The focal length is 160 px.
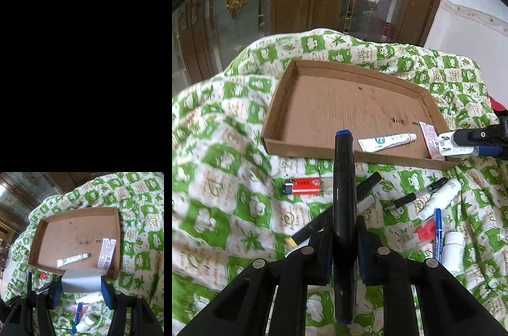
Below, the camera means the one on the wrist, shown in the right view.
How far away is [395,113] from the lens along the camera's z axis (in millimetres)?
276

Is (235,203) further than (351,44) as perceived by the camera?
No

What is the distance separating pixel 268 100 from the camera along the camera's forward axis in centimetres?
23.2

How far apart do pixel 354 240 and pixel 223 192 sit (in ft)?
0.43

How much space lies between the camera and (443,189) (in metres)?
0.20

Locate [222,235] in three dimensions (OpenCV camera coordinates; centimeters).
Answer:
(-10.2, 5.6, 9.9)

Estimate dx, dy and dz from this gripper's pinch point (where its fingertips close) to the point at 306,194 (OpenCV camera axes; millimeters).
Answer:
(-43, -11, 58)

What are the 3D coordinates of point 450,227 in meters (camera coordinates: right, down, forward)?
(0.173, 0.092, 0.192)

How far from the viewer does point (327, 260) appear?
2.80 inches

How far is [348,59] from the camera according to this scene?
265mm

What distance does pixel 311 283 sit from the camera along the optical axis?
0.06 metres

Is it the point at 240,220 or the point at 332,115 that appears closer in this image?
the point at 240,220

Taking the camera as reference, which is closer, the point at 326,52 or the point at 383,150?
the point at 383,150

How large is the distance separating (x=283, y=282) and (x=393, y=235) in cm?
16.1

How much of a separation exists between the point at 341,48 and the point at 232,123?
0.24m

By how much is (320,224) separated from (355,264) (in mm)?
76

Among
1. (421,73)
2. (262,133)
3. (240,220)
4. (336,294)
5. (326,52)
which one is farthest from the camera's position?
(421,73)

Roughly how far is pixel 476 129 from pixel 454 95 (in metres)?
0.24

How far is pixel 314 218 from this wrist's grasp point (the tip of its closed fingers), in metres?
0.05

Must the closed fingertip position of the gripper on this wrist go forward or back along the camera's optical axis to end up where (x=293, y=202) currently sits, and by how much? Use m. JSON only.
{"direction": "forward", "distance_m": 0.053}

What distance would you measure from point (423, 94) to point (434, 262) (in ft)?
1.21

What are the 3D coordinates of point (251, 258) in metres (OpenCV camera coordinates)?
(-0.078, 0.077, 0.106)

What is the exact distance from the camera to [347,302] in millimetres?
76

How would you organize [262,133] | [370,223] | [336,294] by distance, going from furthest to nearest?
1. [370,223]
2. [262,133]
3. [336,294]

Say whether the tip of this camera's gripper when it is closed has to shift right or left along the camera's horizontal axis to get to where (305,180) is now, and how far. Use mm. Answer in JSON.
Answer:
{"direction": "left", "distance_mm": 45}

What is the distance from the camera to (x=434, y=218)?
185 mm

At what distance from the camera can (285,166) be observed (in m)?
0.21
